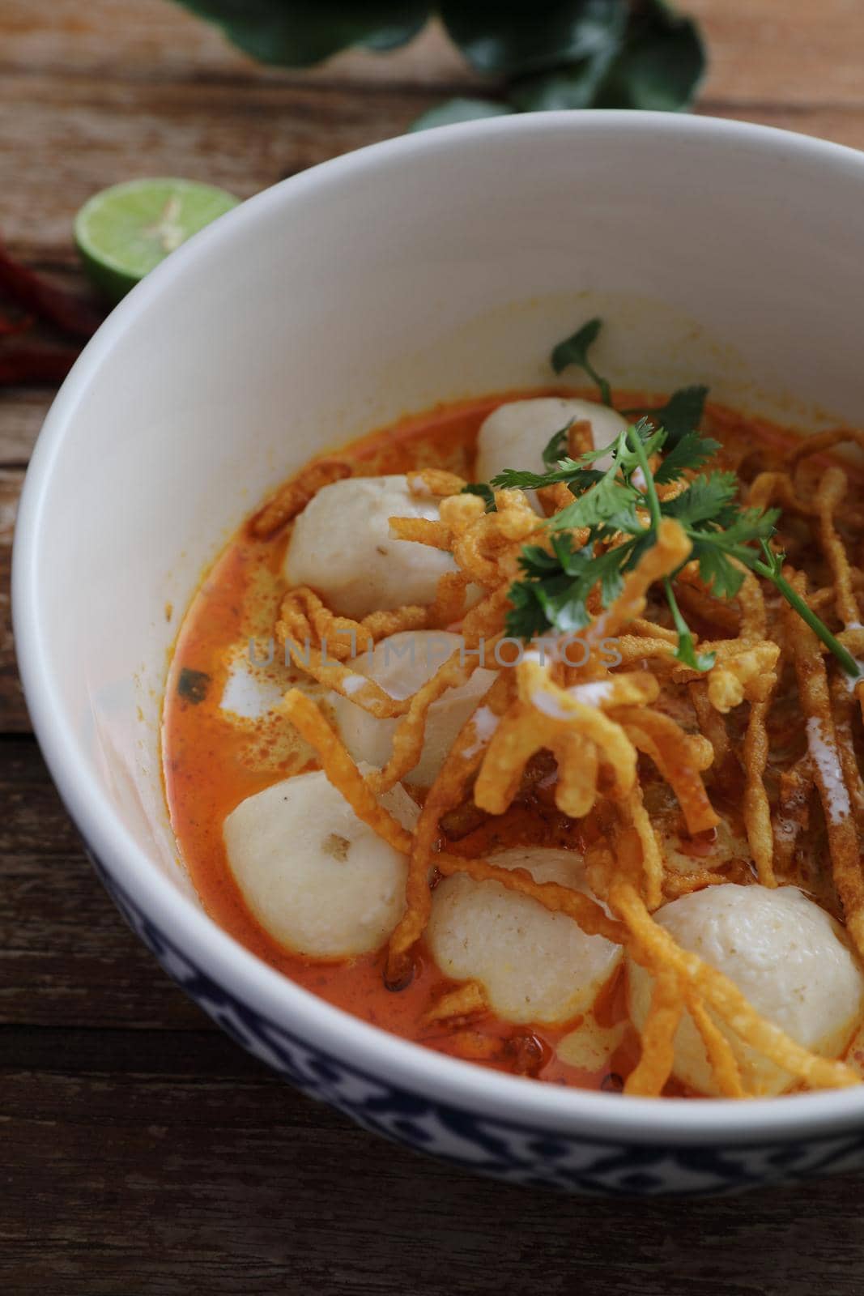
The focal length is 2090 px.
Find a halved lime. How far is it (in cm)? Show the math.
Position in the image: (142, 227)
Endpoints: (82, 259), (223, 189)
Apparent size = √((223 - 82)² + (259 - 189)²) = 157 px
Actual size ≈ 4.0 cm
Distance from the camera = focal length · actual size / apparent size = 2090 · 4.0 / 157 = 53.2 cm
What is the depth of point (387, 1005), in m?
0.405
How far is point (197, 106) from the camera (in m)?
0.574
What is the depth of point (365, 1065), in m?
0.339
